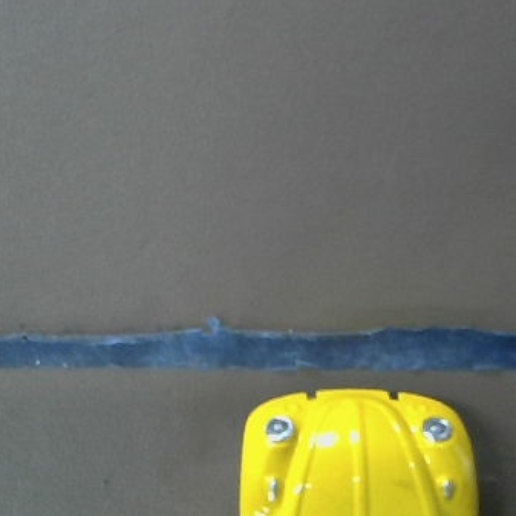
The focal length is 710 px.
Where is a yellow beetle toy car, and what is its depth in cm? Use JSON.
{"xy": [355, 473], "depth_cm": 13.8}
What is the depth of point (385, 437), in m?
0.141
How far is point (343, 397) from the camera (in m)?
0.150
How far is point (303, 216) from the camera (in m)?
0.160
